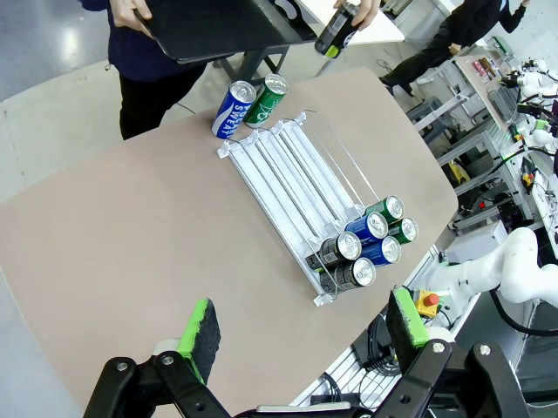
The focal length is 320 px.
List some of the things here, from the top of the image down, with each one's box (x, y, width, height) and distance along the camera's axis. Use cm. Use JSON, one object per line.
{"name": "green soda can", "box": [244, 74, 45, 54], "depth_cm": 58.8}
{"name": "blue soda can", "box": [212, 81, 44, 58], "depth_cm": 55.0}
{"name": "green soda can", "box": [365, 195, 40, 30], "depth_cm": 60.0}
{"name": "blue soda can", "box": [344, 212, 44, 32], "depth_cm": 56.2}
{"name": "green soda can", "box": [388, 218, 30, 27], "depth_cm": 59.7}
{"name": "blue soda can", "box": [361, 236, 40, 30], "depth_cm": 55.9}

